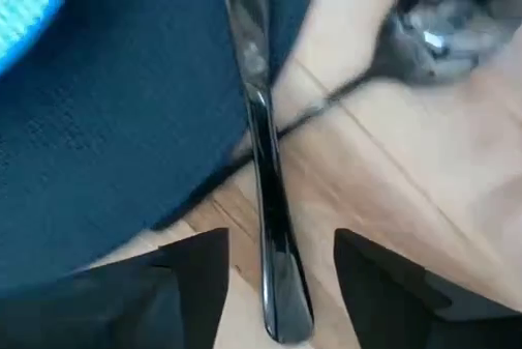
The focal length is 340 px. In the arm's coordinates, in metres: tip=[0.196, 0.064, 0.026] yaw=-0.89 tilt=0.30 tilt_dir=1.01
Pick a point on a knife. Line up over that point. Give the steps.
Knife: at (266, 208)
Where the gripper would land: (286, 225)
Offset right in the image ≈ -0.009 m
Offset up in the image ≈ 0.007 m
Image right, in the arm's axes = (cos(yaw), sin(yaw)) = (cos(-0.89), sin(-0.89)) = (0.629, -0.777)
Image up, in the arm's axes = (-sin(yaw), cos(yaw)) = (0.777, 0.629)
Move = offset right · image right + offset up · image up = -0.009 · (0.629, -0.777) + 0.007 · (0.777, 0.629) = (0.000, 0.011) m
Target = tip + move = (0.196, 0.064) + (0.000, 0.011) = (0.196, 0.075) m
Length of the move = √(0.000² + 0.011²) = 0.011 m
Lined up before the move (within 0.02 m)? 0.011 < 0.02, so yes
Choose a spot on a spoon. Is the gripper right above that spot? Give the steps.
Spoon: at (441, 36)
Where the gripper would land: (286, 225)
Offset right in the image ≈ 0.062 m
Offset up in the image ≈ 0.077 m
Image right, in the arm's axes = (cos(yaw), sin(yaw)) = (cos(-0.89), sin(-0.89)) = (0.629, -0.777)
Image up, in the arm's axes = (-sin(yaw), cos(yaw)) = (0.777, 0.629)
Move = offset right · image right + offset up · image up = 0.062 · (0.629, -0.777) + 0.077 · (0.777, 0.629) = (0.099, 0.000) m
Target = tip + move = (0.196, 0.064) + (0.099, 0.000) = (0.295, 0.064) m
Length of the move = √(0.099² + 0.000²) = 0.099 m
Lined up (within 0.02 m)? 0.099 ≥ 0.02, so no
